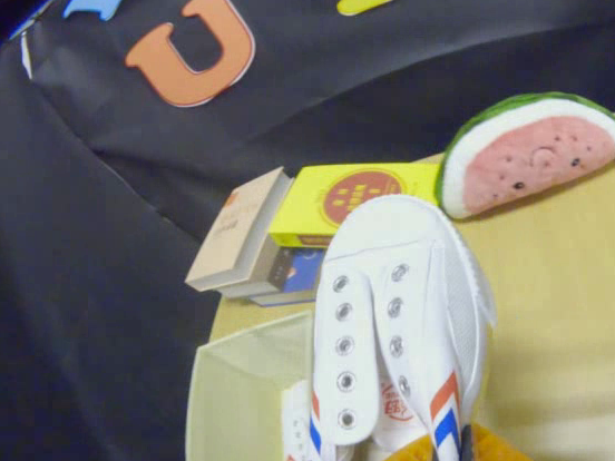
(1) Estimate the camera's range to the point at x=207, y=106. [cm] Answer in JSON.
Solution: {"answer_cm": 70.9}
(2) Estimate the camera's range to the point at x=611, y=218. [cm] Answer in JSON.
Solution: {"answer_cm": 26.6}
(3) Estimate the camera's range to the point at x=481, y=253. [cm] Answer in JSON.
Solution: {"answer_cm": 34.3}
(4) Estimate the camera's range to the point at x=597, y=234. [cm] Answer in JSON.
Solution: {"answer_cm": 26.5}
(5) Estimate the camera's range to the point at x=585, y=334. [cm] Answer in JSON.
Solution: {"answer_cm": 20.9}
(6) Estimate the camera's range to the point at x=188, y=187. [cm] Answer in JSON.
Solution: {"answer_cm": 86.3}
